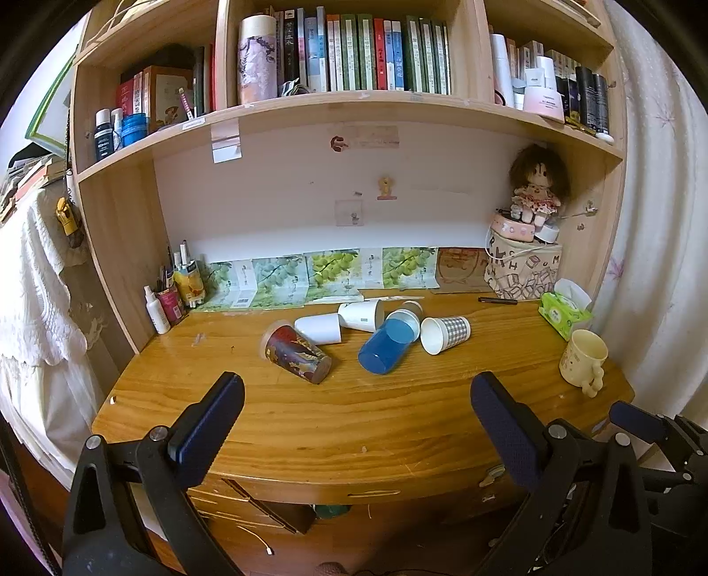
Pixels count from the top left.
Seen from the camera, the point at <249, 183> lies at a depth of 617 mm.
Of the point at <191, 468> and the point at <373, 222>, the one nearer the lens is the point at <191, 468>.
In this image, the depth of the point at <155, 191> is roughly 580 mm.
Of the point at <347, 390> and the point at <199, 332>, the more distant from the viewpoint is the point at <199, 332>.
